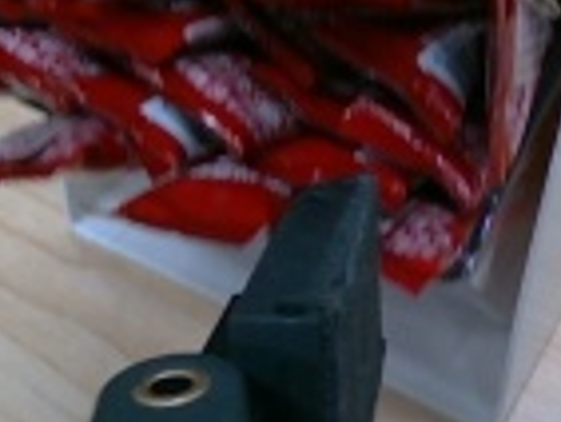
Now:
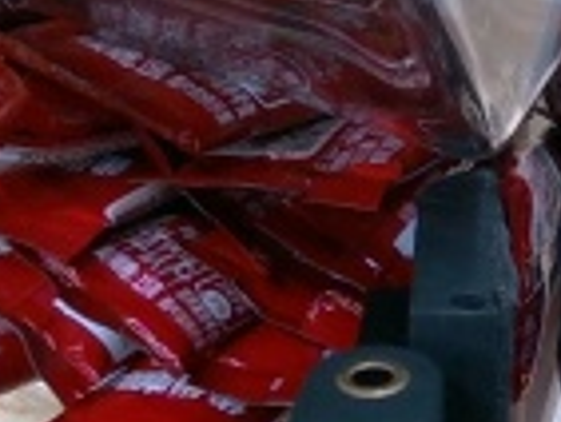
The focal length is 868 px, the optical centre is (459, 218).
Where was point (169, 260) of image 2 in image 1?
[232, 76]
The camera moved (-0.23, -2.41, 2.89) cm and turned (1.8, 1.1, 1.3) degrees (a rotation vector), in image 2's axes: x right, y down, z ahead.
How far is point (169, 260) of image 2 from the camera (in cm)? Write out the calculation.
Same point in image 1: (232, 76)
Lens distortion: small
With the camera's turn undone = (232, 76) rotated by (-1.8, -1.1, -1.3) degrees = (212, 109)
Disparity in y = 109 - 260 = -151 px
Pixels from centre = 109 - 218 = -109 px
Depth = (focal length × move down - pixels from centre × move ahead) / disparity = (868 × (-2.41) - (-109) × 2.89) / (-151) = (-2091.88 - (-315.01)) / (-151) = -1776.87 / (-151) = 11.8 cm
